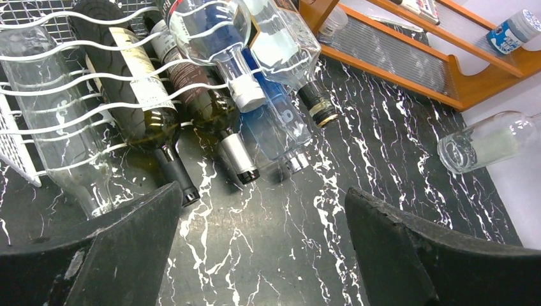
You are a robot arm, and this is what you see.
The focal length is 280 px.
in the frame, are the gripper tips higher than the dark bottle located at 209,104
No.

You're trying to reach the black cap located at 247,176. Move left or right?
Left.

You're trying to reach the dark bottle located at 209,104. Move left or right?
Left.

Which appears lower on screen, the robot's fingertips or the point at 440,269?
The point at 440,269.

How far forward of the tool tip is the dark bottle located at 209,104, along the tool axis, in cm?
21.1 cm.

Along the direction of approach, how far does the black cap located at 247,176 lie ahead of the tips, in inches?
5.3 in.

